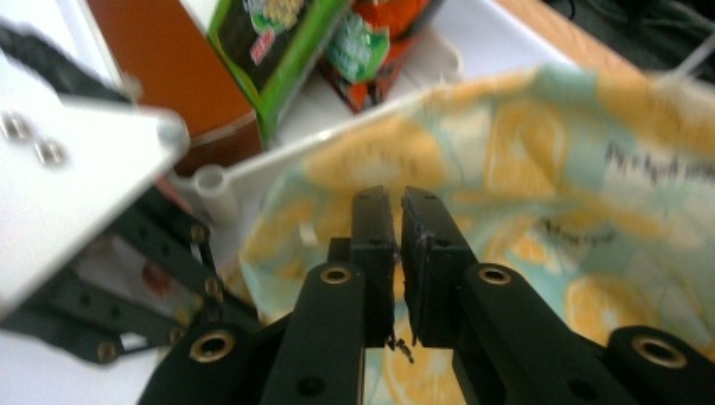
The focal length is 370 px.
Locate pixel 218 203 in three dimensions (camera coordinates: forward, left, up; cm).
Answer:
(18.7, 7.1, -0.1)

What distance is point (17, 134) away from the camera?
2.87 inches

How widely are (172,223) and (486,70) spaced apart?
274mm

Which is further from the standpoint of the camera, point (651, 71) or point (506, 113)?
point (651, 71)

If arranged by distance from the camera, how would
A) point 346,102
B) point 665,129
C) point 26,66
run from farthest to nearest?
1. point 346,102
2. point 665,129
3. point 26,66

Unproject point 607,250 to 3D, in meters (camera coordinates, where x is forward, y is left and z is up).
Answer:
(0.219, -0.151, -0.029)

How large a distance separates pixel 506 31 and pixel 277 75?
0.240 meters

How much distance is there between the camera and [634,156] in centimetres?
12.5

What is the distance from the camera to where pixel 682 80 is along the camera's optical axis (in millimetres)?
108

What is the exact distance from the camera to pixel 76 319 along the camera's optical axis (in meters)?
0.119

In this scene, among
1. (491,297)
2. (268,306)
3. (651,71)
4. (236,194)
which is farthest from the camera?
(651,71)

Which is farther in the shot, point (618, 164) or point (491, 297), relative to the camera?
point (618, 164)

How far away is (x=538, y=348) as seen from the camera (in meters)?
0.052

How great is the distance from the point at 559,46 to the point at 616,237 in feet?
0.775

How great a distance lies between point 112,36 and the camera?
0.660 ft

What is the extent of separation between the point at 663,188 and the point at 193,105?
0.199m

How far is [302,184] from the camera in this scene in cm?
13.4

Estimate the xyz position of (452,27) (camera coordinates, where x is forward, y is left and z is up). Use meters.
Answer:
(0.333, -0.088, 0.159)

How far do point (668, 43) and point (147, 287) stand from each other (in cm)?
194.9

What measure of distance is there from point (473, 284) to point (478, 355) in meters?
0.014

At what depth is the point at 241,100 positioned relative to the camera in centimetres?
18.6

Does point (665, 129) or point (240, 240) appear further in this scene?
point (240, 240)

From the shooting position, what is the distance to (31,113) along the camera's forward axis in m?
0.074
